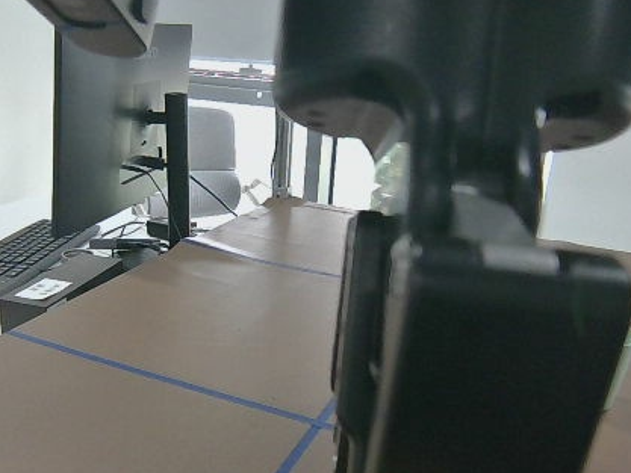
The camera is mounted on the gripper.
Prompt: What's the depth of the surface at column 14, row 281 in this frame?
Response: 108.2 cm

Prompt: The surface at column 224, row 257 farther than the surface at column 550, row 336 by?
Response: 100.2 cm

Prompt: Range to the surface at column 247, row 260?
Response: 111.0 cm

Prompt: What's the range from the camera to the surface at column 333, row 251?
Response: 118.3 cm

